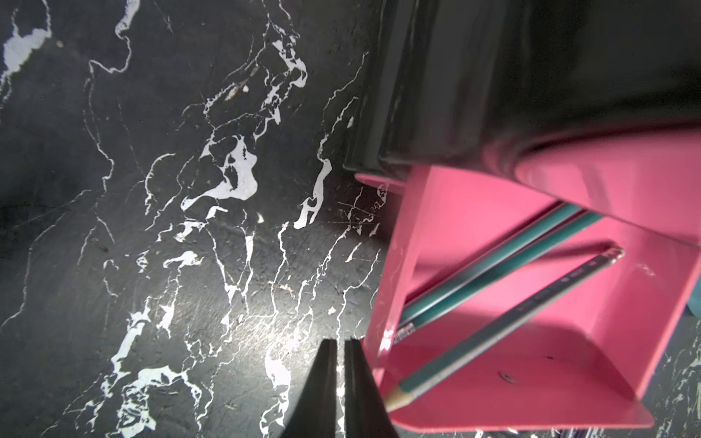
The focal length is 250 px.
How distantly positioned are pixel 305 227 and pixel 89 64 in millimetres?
155

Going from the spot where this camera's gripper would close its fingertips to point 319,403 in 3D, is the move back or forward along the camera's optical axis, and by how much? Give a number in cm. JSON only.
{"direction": "back", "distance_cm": 3.2}

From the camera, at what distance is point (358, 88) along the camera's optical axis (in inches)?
7.11

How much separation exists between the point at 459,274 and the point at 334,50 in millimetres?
161

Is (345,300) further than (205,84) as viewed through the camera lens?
Yes

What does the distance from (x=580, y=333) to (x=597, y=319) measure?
14 mm

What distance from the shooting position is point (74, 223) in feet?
0.481

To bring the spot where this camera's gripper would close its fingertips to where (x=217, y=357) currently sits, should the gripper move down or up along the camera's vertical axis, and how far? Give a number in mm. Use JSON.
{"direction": "down", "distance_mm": 45}

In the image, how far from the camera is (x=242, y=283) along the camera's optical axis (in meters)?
0.173

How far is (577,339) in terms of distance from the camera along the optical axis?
6.39 inches

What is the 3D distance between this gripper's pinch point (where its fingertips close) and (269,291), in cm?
9.9

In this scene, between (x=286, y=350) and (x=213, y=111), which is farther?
(x=286, y=350)

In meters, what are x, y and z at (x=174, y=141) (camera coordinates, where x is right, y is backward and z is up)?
(-0.106, -0.155, 0.043)

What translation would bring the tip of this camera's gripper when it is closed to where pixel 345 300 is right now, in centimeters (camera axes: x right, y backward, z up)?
(0.2, -9.8, -1.3)

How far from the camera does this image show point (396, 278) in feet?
0.311

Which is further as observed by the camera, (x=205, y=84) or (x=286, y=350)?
(x=286, y=350)

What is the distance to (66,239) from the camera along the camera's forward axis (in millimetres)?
146

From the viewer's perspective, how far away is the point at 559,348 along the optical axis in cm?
16.1

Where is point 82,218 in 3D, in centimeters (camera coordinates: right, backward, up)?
(-15.7, -14.7, -0.3)

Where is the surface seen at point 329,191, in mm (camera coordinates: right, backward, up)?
(-10, -182, 16)

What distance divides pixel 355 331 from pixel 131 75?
221mm

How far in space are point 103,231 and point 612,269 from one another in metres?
0.321

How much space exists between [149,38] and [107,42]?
2.2 cm

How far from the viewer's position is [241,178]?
6.56 inches

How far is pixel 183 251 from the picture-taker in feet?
0.532
